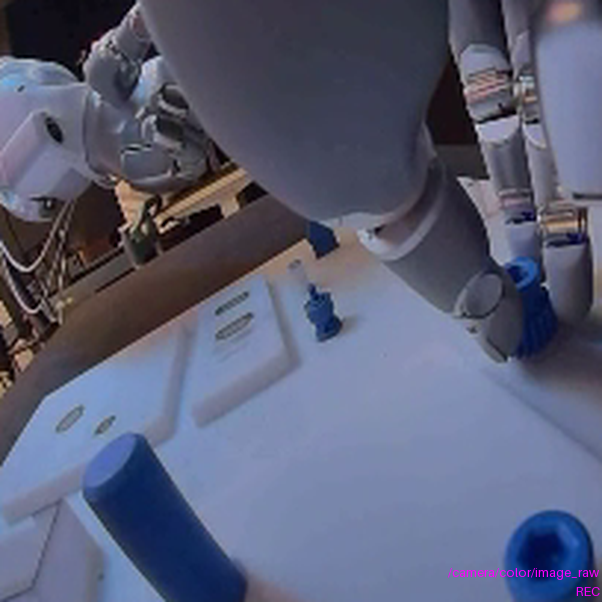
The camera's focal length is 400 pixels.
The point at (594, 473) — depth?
I'd estimate 6.6 centimetres.
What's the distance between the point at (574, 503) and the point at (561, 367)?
They're about 4.7 centimetres apart.
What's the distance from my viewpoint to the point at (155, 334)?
31.9 centimetres from the camera.
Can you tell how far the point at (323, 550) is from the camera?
9.3 centimetres or so.
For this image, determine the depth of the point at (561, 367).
About 10.1 centimetres from the camera.
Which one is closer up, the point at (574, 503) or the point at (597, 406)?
The point at (574, 503), it seems.
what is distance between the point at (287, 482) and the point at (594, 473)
The distance is about 8.4 centimetres.
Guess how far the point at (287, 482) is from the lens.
Somewhere near 12.1 centimetres.
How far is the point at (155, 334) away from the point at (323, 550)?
25.7 centimetres
